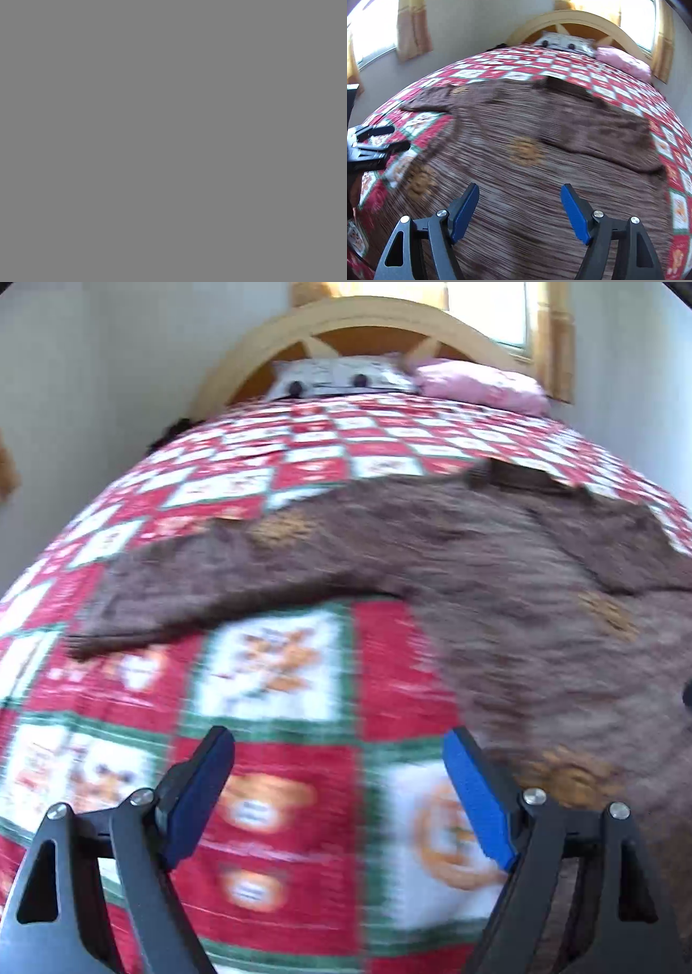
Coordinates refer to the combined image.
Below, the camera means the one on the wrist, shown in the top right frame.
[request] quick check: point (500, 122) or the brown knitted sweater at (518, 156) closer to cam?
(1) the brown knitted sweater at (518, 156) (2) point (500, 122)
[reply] 1
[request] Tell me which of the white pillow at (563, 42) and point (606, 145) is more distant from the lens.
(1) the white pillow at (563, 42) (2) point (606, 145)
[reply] 1
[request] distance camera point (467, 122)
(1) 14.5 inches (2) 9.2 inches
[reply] 2
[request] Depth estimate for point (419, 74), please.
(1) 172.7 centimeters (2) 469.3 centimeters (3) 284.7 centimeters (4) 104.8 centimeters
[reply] 4
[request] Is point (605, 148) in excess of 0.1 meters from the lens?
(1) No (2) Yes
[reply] 2
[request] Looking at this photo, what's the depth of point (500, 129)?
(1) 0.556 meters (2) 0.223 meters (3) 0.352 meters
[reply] 2
